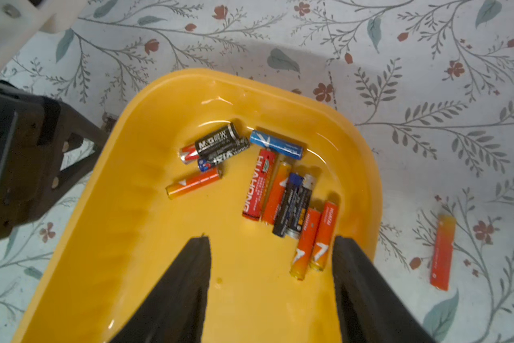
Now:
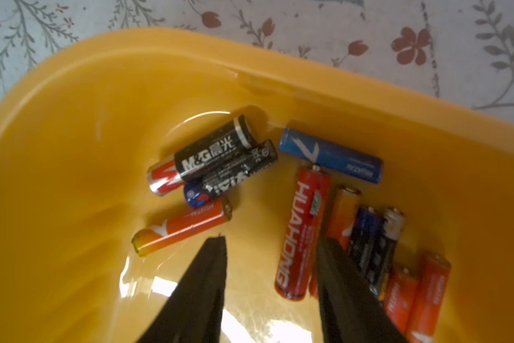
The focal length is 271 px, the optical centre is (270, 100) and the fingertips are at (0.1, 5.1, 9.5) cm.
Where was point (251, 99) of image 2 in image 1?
[237, 113]
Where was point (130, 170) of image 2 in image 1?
[170, 149]
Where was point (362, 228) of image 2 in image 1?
[291, 182]
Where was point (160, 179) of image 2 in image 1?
[186, 153]
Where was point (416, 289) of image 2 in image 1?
[319, 216]
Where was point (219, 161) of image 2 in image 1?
[218, 144]
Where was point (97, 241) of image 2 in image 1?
[147, 186]
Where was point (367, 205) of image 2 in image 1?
[295, 170]
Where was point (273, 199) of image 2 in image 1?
[245, 168]
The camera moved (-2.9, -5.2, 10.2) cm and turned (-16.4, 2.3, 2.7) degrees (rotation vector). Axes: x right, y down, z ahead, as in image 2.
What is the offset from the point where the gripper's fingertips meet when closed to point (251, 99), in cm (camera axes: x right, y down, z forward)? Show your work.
In image 1: (237, 113)
Lens distortion: small
With the camera's turn undone = (237, 113) rotated by (16.4, -2.3, -2.7) degrees = (224, 36)
Disparity in y = 36 - 99 = -63 px
Pixels from centre = 36 - 100 = -64 px
Depth = (focal length * move down - pixels from centre * move ahead) / disparity = (271 * (-5.2) - (-64) * 10.2) / (-63) = (-1409.2 - (-652.8)) / (-63) = -756.4 / (-63) = 12.0 cm
Right of the camera = (x - centre x) * depth / focal length = (251 - 270) * 12.0 / 271 = -0.8 cm
Down from the camera = (y - centre y) * depth / focal length = (99 - 100) * 12.0 / 271 = 0.0 cm
From the fingertips = (right, down, depth) - fingertips = (-0.8, 0.0, 12.0) - (0.1, 5.1, 9.5) = (-0.9, -5.1, 2.5) cm
Would closing now pinch that exact spot? no
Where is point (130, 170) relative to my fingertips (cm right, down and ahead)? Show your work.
In image 1: (170, 149)
Lens distortion: small
With the camera's turn undone = (170, 149) rotated by (16.4, -2.3, -2.7) degrees = (159, 76)
Disparity in y = 76 - 170 = -94 px
Pixels from centre = 76 - 100 = -24 px
Depth = (focal length * move down - pixels from centre * move ahead) / disparity = (271 * (-5.2) - (-24) * 10.2) / (-94) = (-1409.2 - (-244.8)) / (-94) = -1164.4 / (-94) = 12.4 cm
Right of the camera ~ -6.4 cm
Down from the camera ~ 2.9 cm
From the fingertips = (right, down, depth) - fingertips = (-6.4, 2.9, 12.4) - (0.1, 5.1, 9.5) = (-6.5, -2.2, 2.9) cm
Would closing now pinch that exact spot? no
